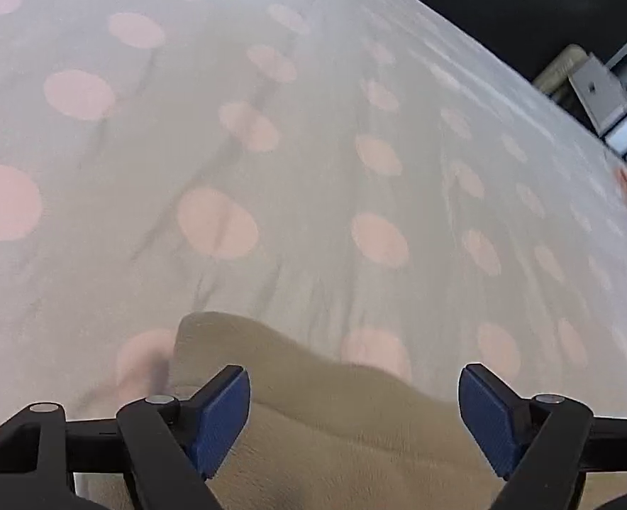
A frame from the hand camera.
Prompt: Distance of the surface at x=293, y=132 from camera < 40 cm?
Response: no

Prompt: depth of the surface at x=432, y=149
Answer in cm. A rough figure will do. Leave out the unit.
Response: 75

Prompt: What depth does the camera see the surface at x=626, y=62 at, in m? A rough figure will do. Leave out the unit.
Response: 2.10

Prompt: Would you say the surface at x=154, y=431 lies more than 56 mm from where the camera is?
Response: yes

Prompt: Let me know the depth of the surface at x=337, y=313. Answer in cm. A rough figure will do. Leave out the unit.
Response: 45

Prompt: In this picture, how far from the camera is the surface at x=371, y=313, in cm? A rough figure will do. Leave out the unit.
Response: 48

